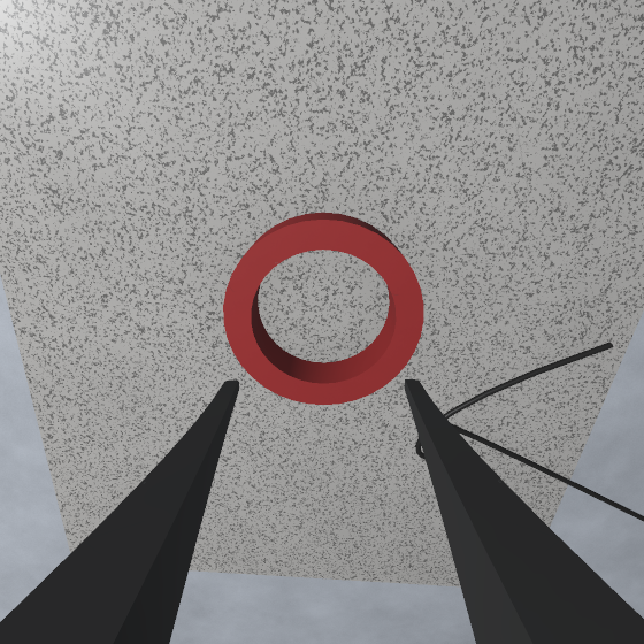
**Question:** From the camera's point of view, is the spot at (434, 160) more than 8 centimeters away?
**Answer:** Yep.

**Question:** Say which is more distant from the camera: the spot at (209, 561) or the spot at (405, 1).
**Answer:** spot at (209, 561)

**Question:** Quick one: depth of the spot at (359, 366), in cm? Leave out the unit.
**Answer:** 22.7

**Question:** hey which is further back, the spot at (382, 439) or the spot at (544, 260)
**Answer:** spot at (382, 439)

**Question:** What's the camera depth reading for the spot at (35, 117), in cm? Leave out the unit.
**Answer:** 19.2

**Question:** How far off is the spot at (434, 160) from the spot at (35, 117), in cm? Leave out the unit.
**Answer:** 19.7

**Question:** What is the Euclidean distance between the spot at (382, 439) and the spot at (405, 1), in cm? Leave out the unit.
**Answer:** 23.9

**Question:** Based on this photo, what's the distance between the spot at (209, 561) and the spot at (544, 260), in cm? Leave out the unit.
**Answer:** 32.6

